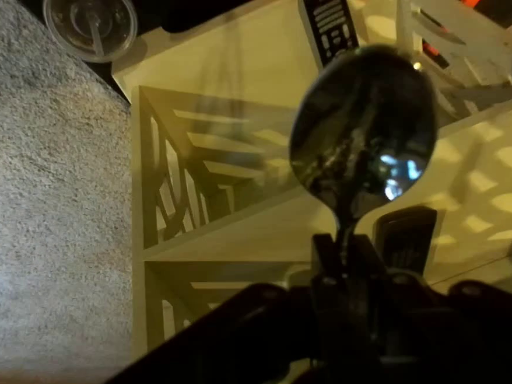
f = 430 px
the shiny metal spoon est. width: 5 centimeters
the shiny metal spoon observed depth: 13 centimeters
